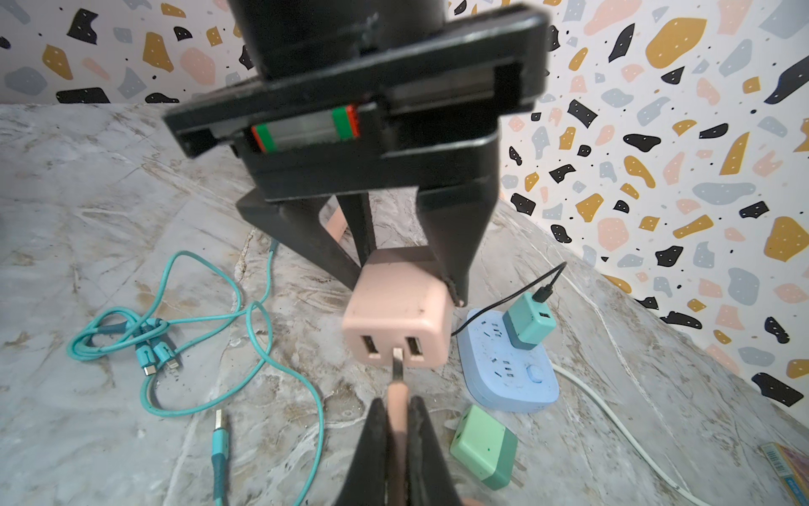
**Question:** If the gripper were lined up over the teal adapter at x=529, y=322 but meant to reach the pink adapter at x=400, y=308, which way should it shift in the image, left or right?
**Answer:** left

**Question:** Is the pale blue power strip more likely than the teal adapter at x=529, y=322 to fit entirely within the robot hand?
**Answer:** no

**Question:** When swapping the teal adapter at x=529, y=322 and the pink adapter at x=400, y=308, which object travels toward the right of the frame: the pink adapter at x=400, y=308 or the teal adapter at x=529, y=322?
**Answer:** the pink adapter

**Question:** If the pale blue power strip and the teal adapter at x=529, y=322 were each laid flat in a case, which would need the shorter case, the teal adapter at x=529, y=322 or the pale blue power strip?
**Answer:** the teal adapter

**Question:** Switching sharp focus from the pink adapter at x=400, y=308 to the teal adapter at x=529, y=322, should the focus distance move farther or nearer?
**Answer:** farther

